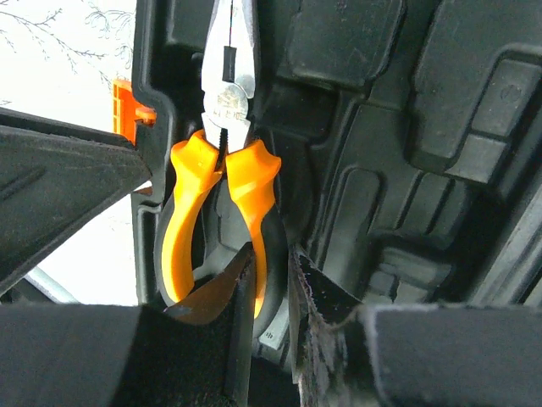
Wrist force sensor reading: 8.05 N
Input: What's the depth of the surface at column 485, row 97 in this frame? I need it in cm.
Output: About 9.9 centimeters.
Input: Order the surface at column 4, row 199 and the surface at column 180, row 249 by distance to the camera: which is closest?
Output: The surface at column 4, row 199.
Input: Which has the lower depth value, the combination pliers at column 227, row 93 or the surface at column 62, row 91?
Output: The combination pliers at column 227, row 93.
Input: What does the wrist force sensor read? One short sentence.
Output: The wrist force sensor reads 8.05 N.
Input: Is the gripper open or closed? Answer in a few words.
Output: Almost closed
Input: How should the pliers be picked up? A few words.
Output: Grip firmly by the handles
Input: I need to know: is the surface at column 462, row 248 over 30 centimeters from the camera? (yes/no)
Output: No.
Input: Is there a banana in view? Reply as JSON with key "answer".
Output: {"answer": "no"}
